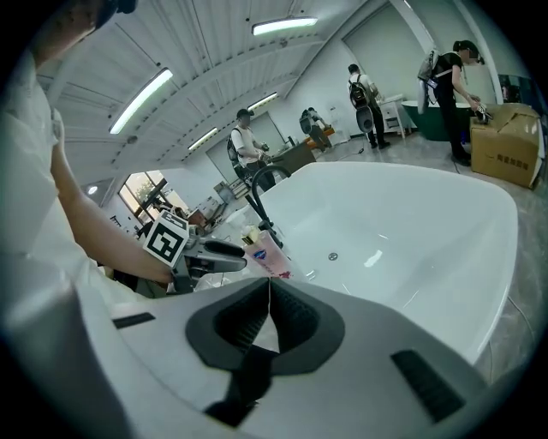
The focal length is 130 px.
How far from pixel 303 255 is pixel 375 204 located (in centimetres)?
64.6

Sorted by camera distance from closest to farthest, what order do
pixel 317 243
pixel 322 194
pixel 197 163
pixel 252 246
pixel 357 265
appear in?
pixel 252 246
pixel 357 265
pixel 317 243
pixel 322 194
pixel 197 163

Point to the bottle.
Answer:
[267, 253]

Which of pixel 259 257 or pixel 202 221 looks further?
pixel 202 221

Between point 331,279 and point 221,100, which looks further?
point 221,100

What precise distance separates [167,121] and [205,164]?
241.1cm

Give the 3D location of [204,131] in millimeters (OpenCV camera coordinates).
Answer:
(-2384, -2919, 3684)

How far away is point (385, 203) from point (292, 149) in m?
1.57

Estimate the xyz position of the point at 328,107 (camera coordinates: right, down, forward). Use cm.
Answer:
(172.3, -341.2, 317.6)

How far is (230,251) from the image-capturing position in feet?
0.89

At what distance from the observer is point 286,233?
133.9 cm

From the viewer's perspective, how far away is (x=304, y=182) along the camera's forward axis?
128.1 cm

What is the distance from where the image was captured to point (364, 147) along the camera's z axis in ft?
7.70

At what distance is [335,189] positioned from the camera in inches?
41.10

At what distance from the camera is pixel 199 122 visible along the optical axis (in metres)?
3.21

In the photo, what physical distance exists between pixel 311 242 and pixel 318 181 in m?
0.61

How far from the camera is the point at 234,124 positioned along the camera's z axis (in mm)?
4331

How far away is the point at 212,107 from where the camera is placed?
2929mm
